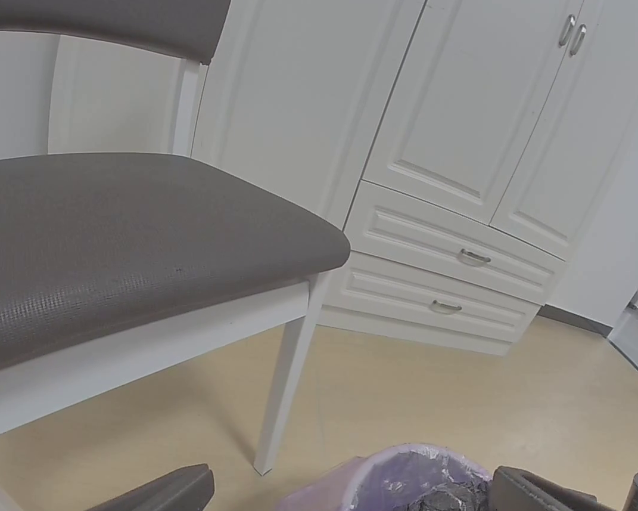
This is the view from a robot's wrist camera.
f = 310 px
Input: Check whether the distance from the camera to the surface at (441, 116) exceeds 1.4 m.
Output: No.
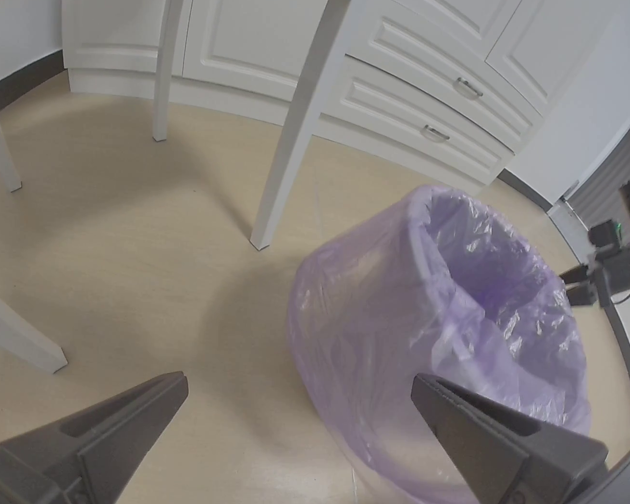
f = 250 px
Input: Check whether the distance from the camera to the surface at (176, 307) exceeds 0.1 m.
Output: Yes.
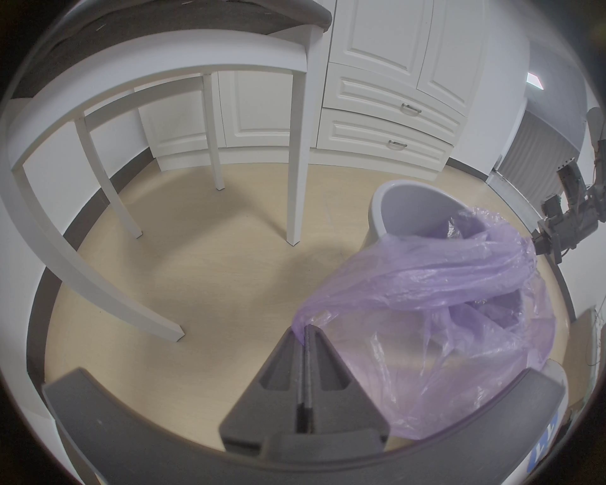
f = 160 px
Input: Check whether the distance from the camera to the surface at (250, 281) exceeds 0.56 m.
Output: No.
